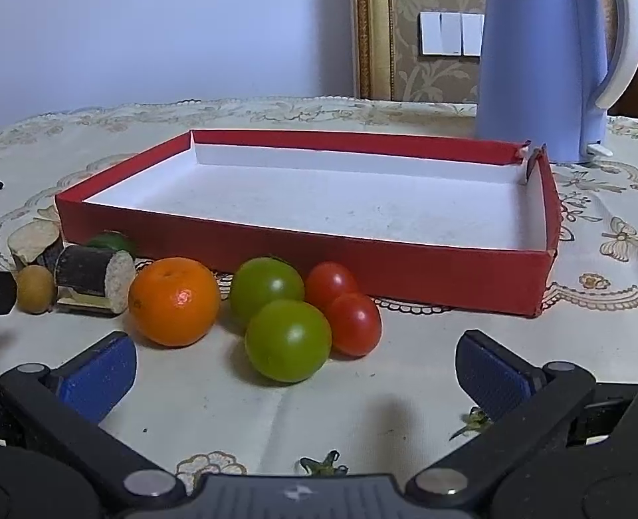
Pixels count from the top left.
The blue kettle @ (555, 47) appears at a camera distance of 41 cm.
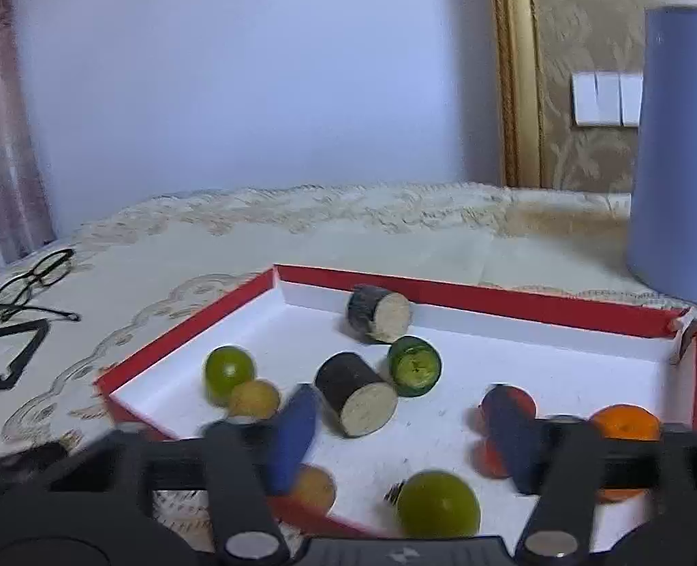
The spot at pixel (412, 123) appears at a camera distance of 98 cm.
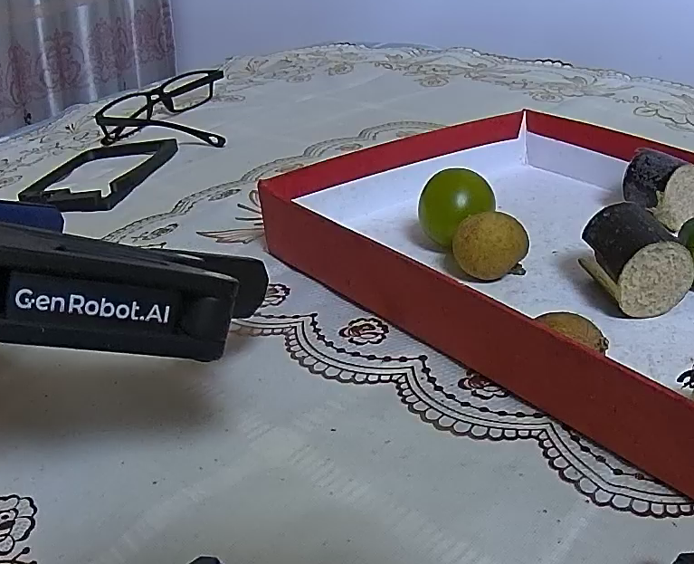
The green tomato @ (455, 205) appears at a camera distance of 28 cm.
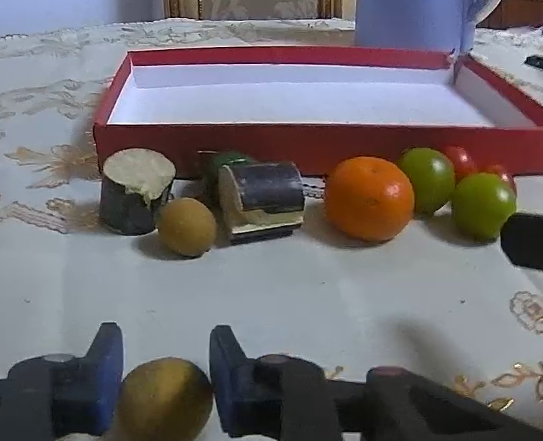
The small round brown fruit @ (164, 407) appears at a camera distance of 13 cm.
